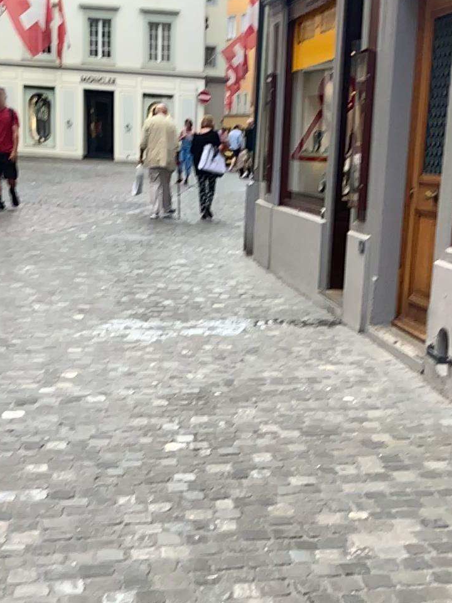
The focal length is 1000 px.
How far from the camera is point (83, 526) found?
3533mm

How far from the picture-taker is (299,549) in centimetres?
332

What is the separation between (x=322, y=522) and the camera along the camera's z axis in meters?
3.57

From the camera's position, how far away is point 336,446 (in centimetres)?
435

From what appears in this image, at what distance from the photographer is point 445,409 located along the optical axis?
192 inches
